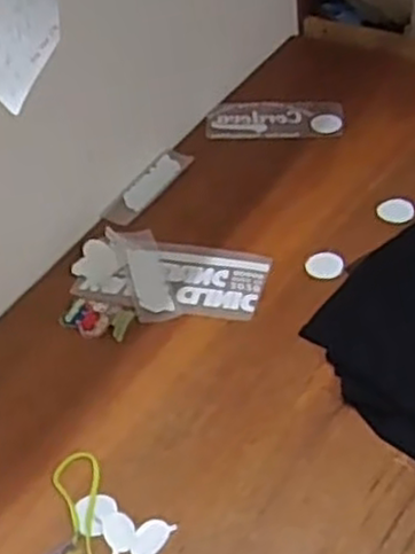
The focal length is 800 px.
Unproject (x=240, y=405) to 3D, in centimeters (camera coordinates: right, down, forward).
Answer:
(4.3, 16.7, 102.6)

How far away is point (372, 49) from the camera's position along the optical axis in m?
1.66

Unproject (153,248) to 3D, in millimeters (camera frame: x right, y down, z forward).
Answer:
(-84, -43, 1264)

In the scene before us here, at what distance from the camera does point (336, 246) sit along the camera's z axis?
4.069 ft

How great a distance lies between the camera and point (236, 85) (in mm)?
1591

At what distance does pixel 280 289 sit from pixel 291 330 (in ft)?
0.27

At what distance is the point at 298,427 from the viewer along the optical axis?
98.9 cm

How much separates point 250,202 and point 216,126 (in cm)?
22.5

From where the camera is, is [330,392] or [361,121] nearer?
[330,392]

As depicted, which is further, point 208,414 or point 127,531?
point 208,414

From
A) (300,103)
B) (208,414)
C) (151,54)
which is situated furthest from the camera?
(300,103)

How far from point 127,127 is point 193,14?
0.803 feet

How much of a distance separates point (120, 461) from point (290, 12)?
1.07 metres

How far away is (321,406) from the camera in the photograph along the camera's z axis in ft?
3.30

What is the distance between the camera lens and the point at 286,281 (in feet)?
3.84

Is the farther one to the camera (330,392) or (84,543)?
(330,392)

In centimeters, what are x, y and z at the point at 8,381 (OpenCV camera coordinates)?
(-27.1, 14.3, 109.0)

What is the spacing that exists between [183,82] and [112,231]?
1.085ft

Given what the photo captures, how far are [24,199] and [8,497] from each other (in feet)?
1.45

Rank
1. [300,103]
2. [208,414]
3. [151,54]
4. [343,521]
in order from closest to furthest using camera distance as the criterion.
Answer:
[343,521]
[208,414]
[151,54]
[300,103]

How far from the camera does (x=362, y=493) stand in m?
0.90

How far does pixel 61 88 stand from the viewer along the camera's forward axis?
1.22m

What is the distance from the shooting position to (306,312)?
1116mm
